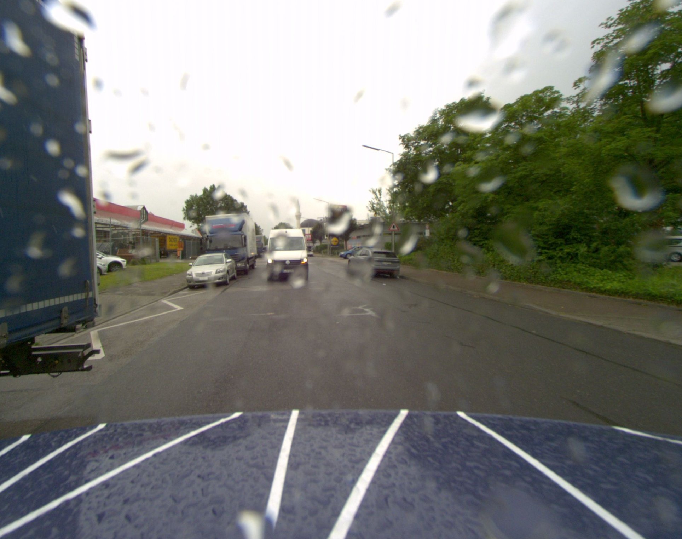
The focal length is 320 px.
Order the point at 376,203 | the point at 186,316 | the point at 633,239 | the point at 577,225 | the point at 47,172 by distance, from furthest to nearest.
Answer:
the point at 376,203 > the point at 577,225 > the point at 633,239 > the point at 186,316 > the point at 47,172

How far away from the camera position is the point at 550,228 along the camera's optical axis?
12.0 meters

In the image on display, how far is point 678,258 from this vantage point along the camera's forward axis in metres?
25.5

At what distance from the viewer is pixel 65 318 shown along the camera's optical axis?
8.01 feet

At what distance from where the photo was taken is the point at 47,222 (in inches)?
88.3

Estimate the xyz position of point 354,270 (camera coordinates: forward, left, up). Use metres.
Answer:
(19.22, -0.58, -0.05)

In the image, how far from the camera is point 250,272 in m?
21.5

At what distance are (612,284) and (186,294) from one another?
13842 mm

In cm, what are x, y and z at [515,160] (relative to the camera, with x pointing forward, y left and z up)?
(1421, -701, 453)

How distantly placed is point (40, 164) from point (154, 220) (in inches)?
2908

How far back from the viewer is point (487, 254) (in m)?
15.7

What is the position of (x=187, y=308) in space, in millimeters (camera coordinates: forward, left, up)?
(9035, 4591, -1166)

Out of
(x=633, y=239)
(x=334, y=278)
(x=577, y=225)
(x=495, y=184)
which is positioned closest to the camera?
(x=633, y=239)

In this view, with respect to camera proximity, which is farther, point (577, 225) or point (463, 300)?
point (577, 225)

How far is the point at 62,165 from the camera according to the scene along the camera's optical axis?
240 cm

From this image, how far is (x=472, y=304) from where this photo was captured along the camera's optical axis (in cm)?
1013

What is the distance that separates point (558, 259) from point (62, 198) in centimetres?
1325

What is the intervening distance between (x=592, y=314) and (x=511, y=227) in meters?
5.72

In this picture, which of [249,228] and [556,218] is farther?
[249,228]

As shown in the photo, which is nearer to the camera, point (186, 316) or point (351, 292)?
point (186, 316)

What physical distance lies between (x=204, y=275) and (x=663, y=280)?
1426cm

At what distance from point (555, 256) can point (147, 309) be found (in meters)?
13.3

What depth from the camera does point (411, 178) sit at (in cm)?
2044
